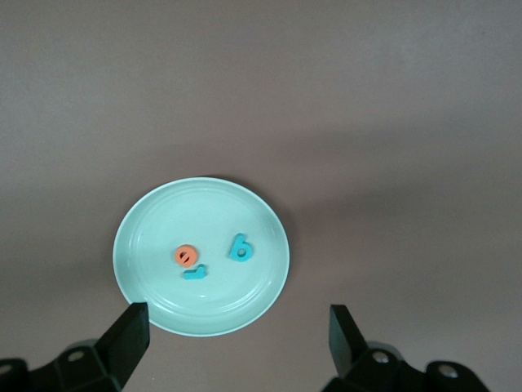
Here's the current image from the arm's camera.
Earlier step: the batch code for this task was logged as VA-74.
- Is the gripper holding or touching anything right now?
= No, the gripper's jaws are open and nothing is between them.
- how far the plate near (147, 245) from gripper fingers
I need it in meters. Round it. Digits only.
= 0.24
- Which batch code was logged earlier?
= The batch code logged earlier was VA-74.
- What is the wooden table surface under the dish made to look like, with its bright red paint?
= The surface isn't bright red; it is a plain greyish-brown, and its material isn't clear from the photo.
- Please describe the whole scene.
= A round, pale turquoise plate sits on a plain greyish-brown surface, with a few small orange and blue pieces on it, one of them shaped like a number 6. Two black gripper jaws come in from the bottom edge of the view, and soft shadows fall across the surface.
